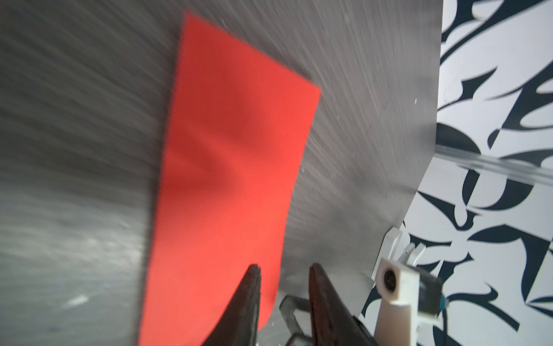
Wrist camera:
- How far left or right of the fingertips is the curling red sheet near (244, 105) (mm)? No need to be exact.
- Left: 21mm.
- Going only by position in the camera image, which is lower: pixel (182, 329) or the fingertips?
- Pixel (182, 329).
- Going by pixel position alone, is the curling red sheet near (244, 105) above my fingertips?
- Yes.
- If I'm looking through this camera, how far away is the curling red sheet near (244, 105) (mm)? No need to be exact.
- 119mm.
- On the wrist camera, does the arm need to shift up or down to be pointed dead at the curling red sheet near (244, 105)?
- Up.
